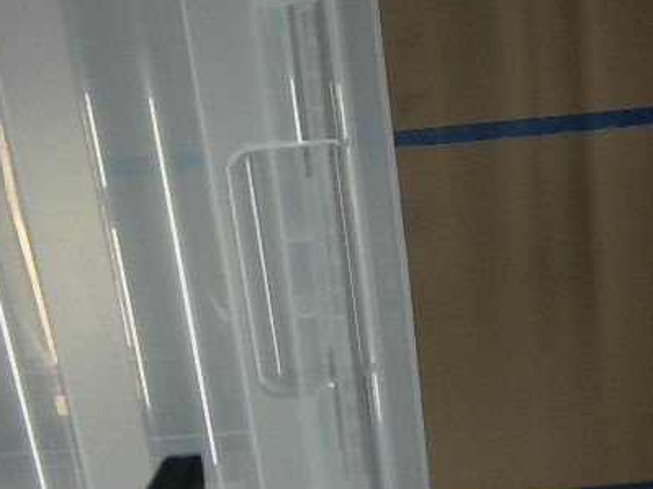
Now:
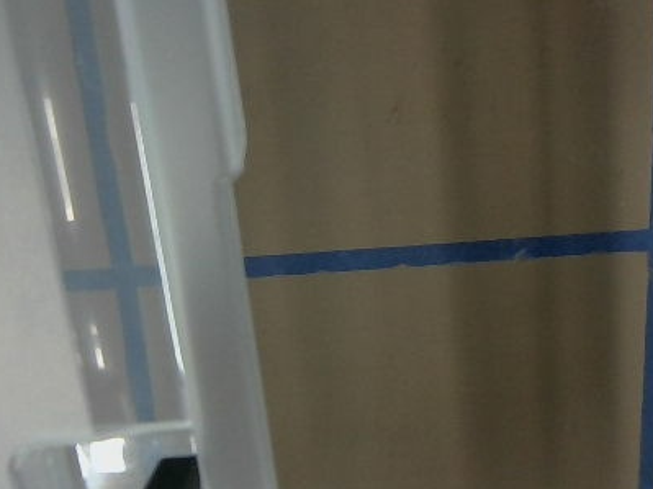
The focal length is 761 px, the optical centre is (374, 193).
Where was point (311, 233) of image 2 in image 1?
[496, 106]
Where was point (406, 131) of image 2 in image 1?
[572, 22]
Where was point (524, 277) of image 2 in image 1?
out of view
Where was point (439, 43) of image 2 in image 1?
out of view
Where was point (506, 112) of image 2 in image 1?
[649, 4]
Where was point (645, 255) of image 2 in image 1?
out of view
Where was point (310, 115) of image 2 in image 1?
[498, 10]
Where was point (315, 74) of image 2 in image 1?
out of view
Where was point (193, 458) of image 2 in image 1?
on the gripper
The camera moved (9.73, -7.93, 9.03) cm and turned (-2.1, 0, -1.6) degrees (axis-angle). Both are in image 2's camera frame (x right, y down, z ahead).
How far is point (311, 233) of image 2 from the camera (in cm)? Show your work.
Same point in image 1: (496, 106)
Lens distortion: small
With the camera's turn undone = (496, 106) rotated by (2.1, 0, 1.6) degrees = (499, 81)
Disparity in x = 499 - 311 = 188 px
Pixels from centre = 499 - 374 = 125 px
Depth = (focal length × move right - pixels from centre × move ahead) / disparity = (761 × 9.73 - 125 × 9.03) / 188 = (7404.53 - 1128.75) / 188 = 6275.78 / 188 = 33.4 cm
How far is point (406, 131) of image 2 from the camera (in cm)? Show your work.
Same point in image 1: (572, 22)
Lens distortion: small
With the camera's turn undone = (572, 22) rotated by (2.1, 0, 1.6) degrees = (579, -2)
Disparity in x = 579 - 406 = 173 px
Pixels from centre = 579 - 374 = 205 px
Depth = (focal length × move right - pixels from centre × move ahead) / disparity = (761 × 9.73 - 205 × 9.03) / 173 = (7404.53 - 1851.15) / 173 = 5553.38 / 173 = 32.1 cm
